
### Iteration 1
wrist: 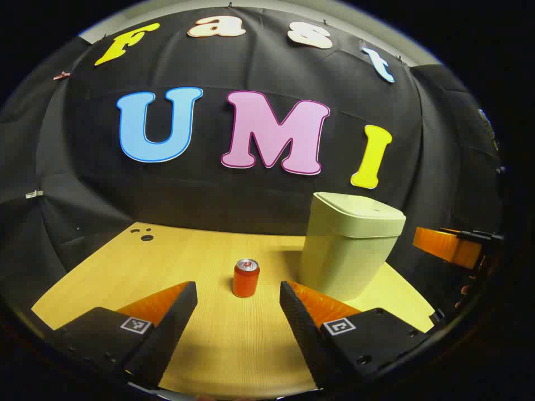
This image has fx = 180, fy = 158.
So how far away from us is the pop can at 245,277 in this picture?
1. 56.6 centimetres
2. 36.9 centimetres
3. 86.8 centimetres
2.

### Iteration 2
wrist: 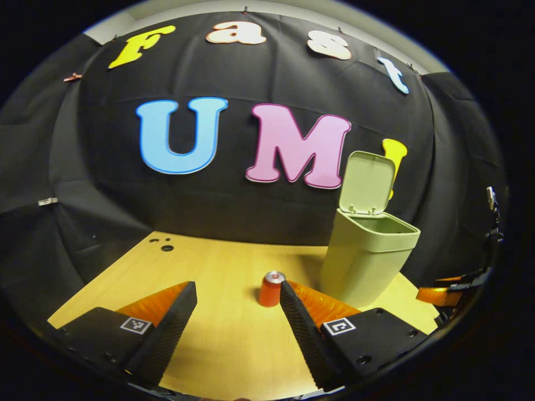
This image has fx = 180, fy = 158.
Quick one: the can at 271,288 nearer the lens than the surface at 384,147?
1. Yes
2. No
1.
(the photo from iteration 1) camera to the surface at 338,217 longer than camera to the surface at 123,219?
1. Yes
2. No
2.
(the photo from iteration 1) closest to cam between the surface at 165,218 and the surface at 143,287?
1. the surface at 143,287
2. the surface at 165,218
1.
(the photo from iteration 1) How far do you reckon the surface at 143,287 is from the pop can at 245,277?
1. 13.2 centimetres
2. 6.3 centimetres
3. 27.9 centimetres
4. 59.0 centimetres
3.
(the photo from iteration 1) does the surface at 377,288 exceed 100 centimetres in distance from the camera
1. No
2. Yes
1.
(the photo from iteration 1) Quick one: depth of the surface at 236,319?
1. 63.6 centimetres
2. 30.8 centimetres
2.
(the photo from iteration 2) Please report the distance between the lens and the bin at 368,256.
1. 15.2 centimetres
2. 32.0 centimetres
2.
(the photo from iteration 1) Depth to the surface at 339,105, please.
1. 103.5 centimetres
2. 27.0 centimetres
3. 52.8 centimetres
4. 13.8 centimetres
3.
